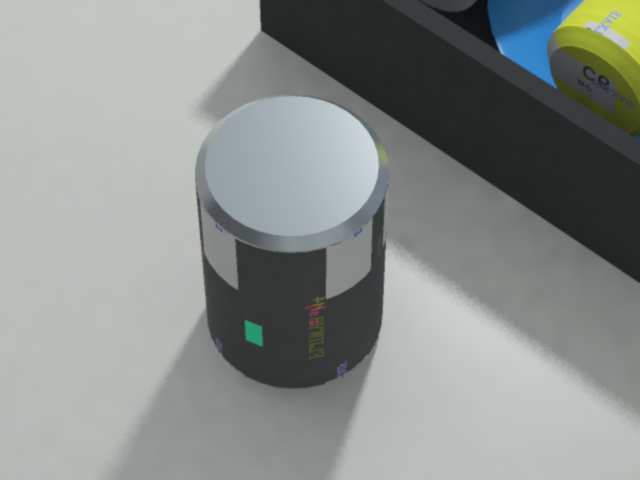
What's the distance from my viewpoint to the can at [293, 239]?
A: 0.755m
B: 1.269m
Answer: A
Estimate the camera's range to the spot at pixel [240, 178].
A: 1.142m
B: 1.695m
C: 0.770m
D: 2.515m
Answer: C
In this image, which is closer: the spot at pixel [421, 145] or the spot at pixel [304, 202]?
A: the spot at pixel [421, 145]
B: the spot at pixel [304, 202]
Answer: B
